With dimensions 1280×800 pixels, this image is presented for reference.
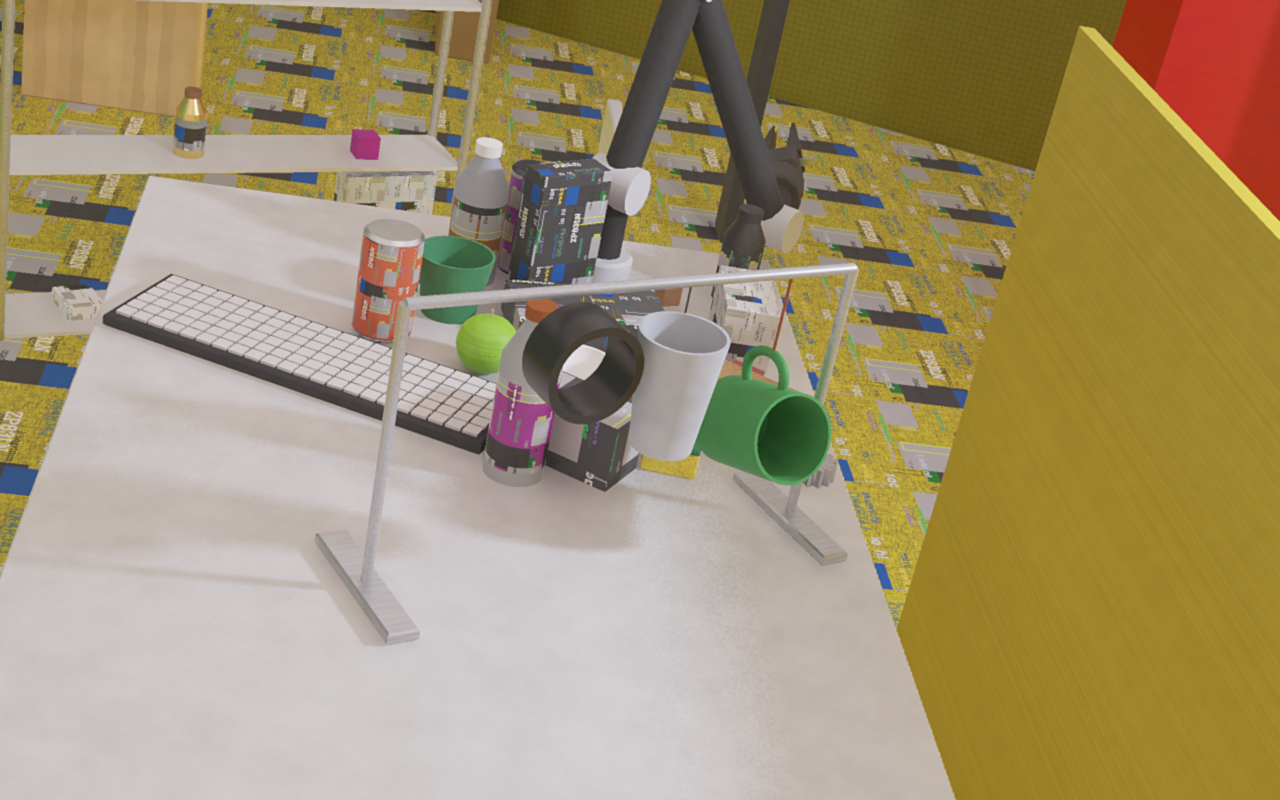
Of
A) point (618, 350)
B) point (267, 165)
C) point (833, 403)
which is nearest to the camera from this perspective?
point (618, 350)

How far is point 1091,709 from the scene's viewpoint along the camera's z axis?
81.58 inches

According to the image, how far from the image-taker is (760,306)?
214.4cm

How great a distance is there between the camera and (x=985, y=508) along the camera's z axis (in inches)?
97.43

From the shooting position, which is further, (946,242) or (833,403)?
(946,242)

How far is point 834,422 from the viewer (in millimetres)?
3650

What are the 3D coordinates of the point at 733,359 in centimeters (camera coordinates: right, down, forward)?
(10.7, -4.6, 215.4)

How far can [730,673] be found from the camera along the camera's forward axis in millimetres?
1635

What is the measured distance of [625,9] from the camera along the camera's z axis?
211.87 inches

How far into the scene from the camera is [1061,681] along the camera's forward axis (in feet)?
7.093

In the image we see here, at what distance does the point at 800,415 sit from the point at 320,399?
494 millimetres

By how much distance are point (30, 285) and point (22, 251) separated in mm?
147

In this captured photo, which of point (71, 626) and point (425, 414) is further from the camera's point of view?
point (425, 414)

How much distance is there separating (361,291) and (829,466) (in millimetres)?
536

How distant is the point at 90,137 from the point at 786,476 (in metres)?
2.038

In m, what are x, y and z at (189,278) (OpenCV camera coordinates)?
(-0.502, -0.136, 2.106)

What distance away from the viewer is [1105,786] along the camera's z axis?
6.605 ft

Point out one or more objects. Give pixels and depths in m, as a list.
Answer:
- keyboard (308, 358): 1.962 m
- bottle (519, 413): 1.804 m
